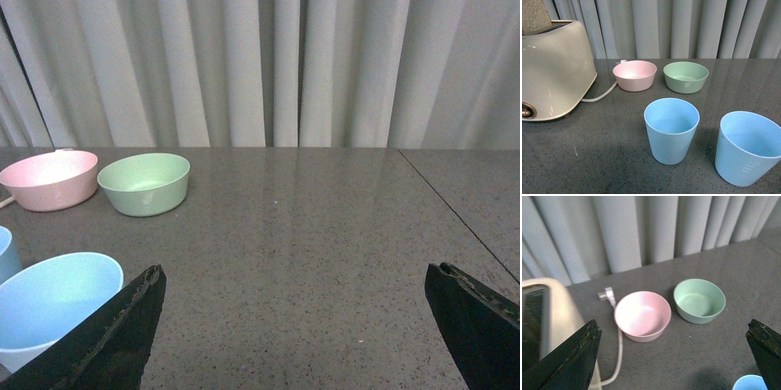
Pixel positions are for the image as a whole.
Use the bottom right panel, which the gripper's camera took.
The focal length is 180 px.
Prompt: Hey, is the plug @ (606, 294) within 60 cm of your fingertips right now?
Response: Yes.

